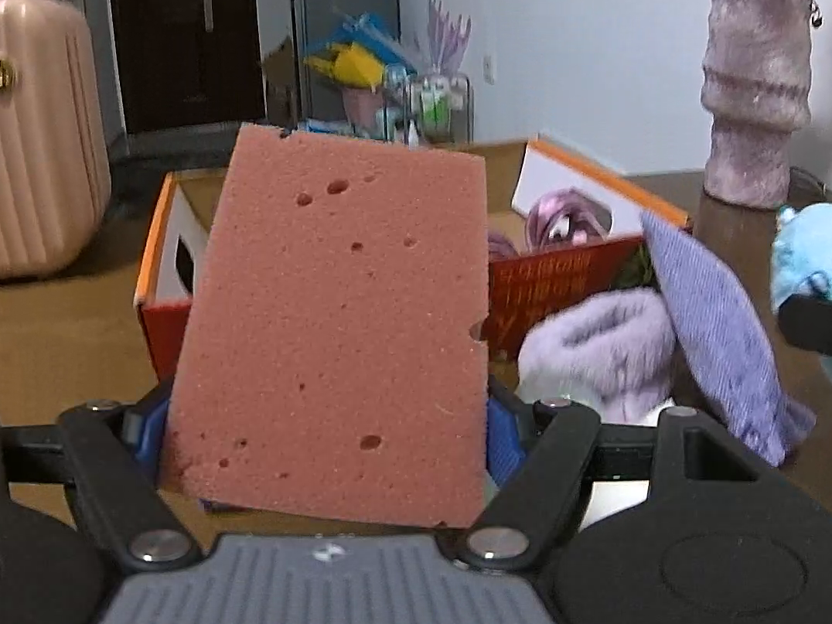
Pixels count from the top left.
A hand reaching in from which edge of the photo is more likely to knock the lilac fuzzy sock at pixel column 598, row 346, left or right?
right
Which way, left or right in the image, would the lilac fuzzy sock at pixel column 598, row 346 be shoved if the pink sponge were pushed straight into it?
right
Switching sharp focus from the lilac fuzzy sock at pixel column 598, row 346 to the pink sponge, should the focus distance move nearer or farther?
nearer
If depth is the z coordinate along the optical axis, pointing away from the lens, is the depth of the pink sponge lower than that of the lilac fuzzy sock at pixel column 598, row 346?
yes
